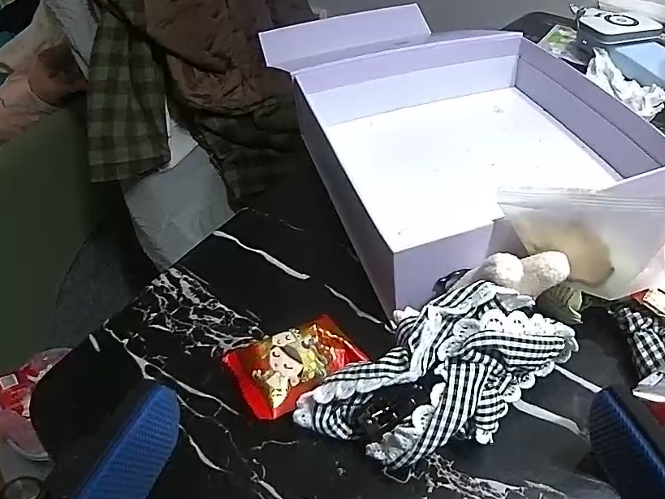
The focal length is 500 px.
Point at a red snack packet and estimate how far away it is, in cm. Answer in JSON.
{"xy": [292, 361], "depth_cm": 22.5}
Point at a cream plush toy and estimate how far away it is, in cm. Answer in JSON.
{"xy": [532, 271], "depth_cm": 22.9}
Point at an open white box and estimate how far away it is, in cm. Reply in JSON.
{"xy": [463, 145], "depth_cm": 39.3}
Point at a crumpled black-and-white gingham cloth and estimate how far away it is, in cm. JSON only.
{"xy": [446, 369], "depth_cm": 20.0}
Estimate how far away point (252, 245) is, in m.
0.332
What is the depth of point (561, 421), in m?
0.227
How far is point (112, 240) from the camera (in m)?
0.985
